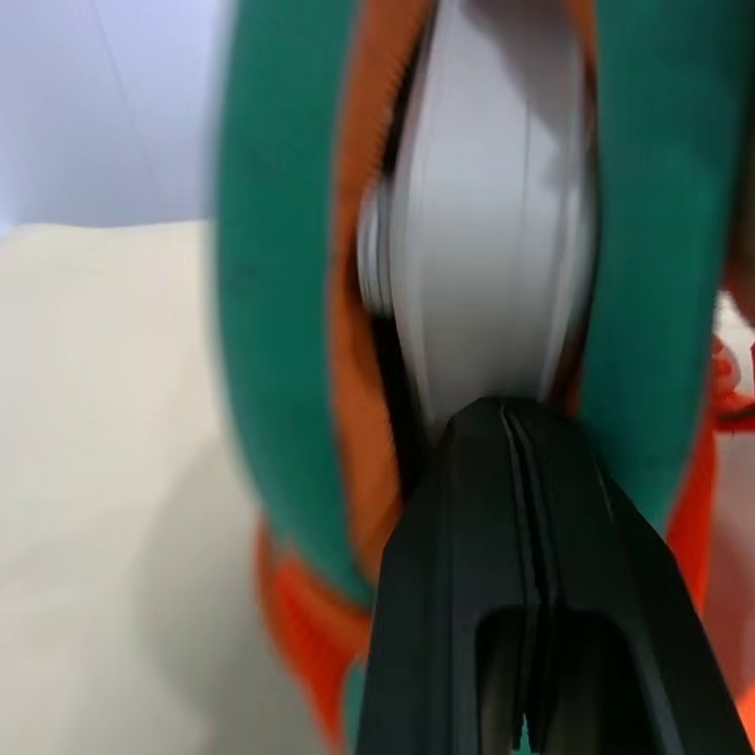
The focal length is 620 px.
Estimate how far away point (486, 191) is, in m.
0.075
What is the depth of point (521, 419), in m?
0.079
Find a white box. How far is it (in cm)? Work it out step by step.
Location: (483, 254)
Edges: (365, 216), (595, 216)
Apparent span = 595 - 365 = 230 px
Real span ≈ 2.9 cm
Depth = focal length * real span / apparent span = 620 * 2.9 / 230 = 7.8 cm
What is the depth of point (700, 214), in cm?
7.1
